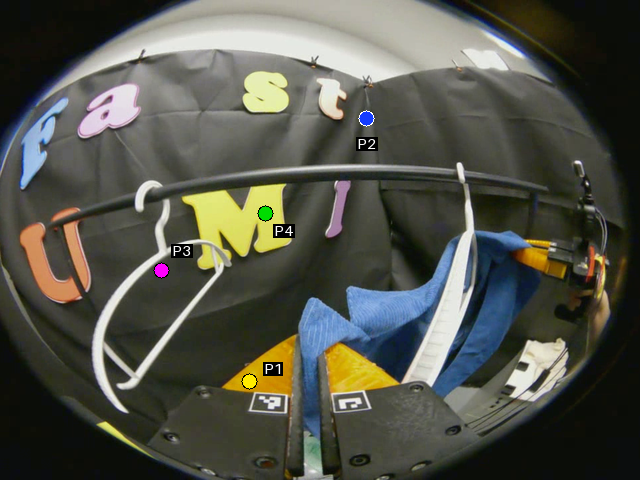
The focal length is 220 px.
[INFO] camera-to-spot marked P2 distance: 89 centimetres.
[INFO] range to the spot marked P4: 64 centimetres.
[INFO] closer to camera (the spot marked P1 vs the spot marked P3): The spot marked P1.
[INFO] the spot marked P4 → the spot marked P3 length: 37 centimetres.
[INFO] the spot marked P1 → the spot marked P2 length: 115 centimetres.
